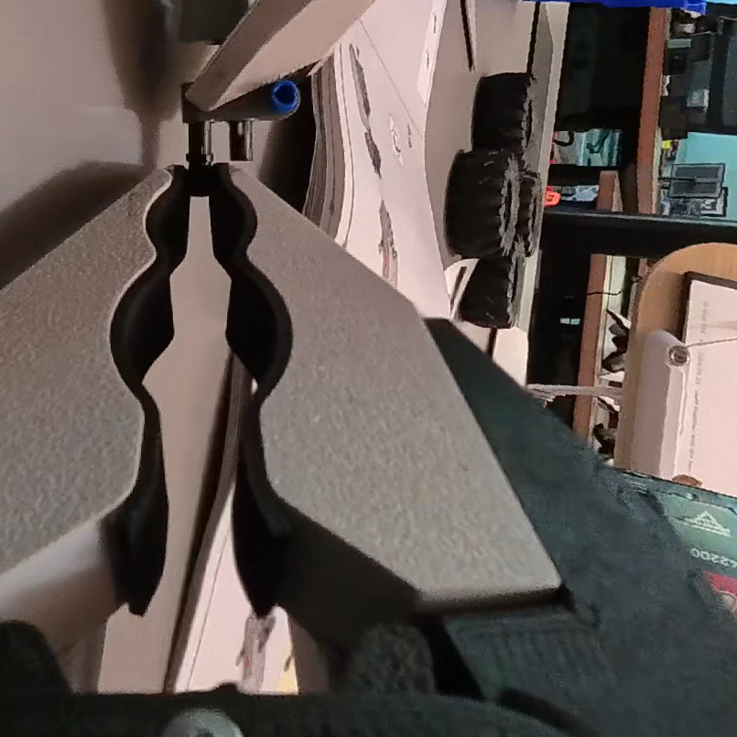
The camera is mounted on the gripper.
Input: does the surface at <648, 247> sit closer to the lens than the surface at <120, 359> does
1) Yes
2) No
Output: 2
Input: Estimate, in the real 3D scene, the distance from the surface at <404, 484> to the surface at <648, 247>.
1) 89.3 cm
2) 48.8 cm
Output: 1
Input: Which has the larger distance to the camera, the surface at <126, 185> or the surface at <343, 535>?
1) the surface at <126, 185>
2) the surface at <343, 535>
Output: 1
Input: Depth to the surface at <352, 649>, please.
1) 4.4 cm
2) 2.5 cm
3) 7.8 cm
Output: 3
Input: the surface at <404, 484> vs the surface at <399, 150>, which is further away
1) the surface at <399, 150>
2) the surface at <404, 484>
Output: 1
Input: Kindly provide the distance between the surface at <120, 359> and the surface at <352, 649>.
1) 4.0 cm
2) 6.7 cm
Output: 1
